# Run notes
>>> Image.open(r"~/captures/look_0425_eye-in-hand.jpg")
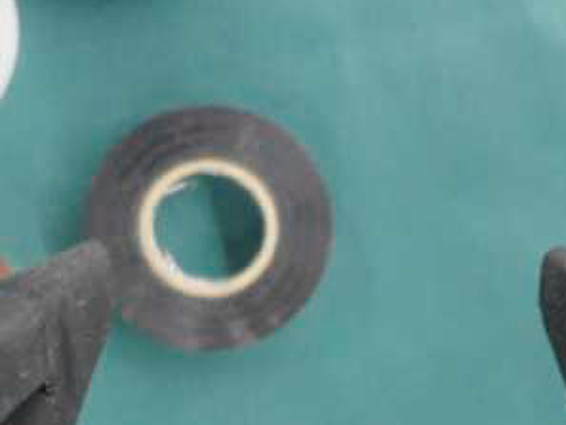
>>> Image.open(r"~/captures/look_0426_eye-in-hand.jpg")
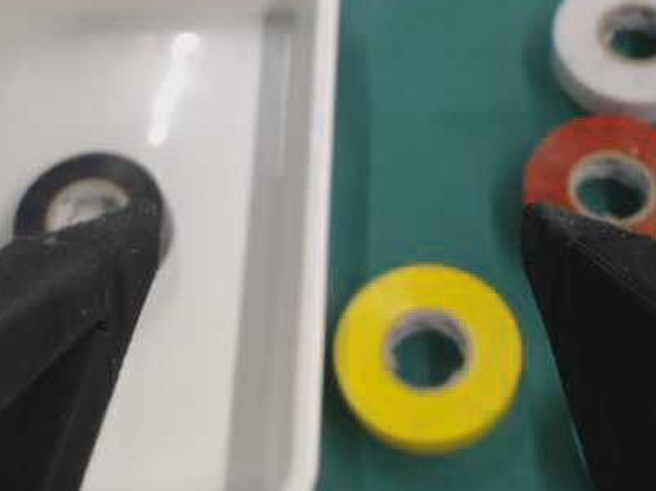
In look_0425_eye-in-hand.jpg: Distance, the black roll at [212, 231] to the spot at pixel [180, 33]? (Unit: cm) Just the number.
5.8
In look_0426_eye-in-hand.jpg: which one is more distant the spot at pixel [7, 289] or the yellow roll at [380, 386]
yellow roll at [380, 386]
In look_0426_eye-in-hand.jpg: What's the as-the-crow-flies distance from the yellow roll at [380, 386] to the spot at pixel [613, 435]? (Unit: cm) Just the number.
27.8
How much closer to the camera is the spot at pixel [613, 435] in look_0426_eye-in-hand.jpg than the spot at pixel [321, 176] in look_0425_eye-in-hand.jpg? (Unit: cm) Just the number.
20.2
